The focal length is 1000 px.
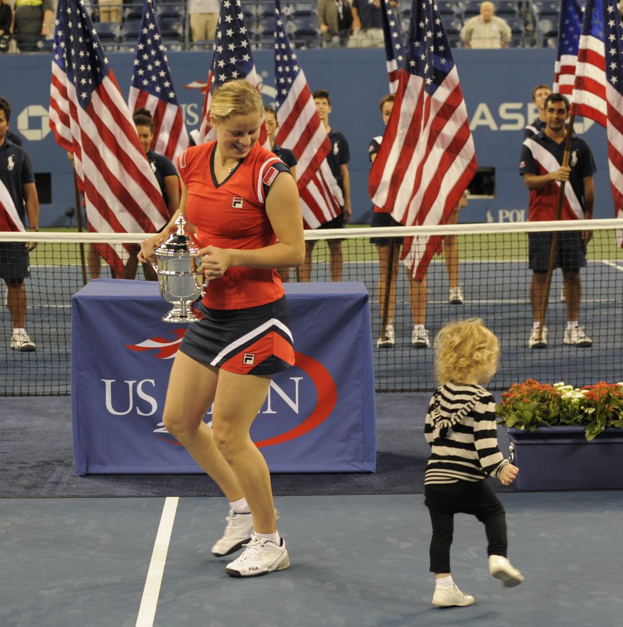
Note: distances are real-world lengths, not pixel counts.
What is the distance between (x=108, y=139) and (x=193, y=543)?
4525 mm

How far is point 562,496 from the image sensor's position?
5.47 meters

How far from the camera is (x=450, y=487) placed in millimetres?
4098

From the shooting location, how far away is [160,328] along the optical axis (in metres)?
5.80

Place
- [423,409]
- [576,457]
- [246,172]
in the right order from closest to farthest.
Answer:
1. [246,172]
2. [576,457]
3. [423,409]

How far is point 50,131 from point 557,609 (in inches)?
677

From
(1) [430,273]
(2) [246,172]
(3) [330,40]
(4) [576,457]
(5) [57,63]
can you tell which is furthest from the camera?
(3) [330,40]

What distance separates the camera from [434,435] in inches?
162

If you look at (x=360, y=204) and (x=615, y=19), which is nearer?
(x=615, y=19)

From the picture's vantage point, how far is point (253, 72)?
8438mm

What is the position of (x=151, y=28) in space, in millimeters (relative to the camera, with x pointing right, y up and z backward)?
(-1638, 2907, -10227)

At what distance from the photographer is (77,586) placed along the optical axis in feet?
14.4

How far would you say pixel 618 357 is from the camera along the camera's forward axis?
29.7 feet

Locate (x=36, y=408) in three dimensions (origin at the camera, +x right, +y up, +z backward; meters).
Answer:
(-2.02, -0.70, -7.35)

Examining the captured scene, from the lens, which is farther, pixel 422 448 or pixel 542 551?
pixel 422 448

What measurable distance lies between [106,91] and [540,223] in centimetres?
376

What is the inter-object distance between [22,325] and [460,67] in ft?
39.7

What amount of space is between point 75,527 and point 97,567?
55cm

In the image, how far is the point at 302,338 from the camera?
5.80 m

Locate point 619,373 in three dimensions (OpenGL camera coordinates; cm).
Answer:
(259, -50, -838)

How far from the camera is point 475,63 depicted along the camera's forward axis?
19.1 meters

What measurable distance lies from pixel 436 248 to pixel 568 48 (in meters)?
2.26

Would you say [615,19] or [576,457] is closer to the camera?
[576,457]
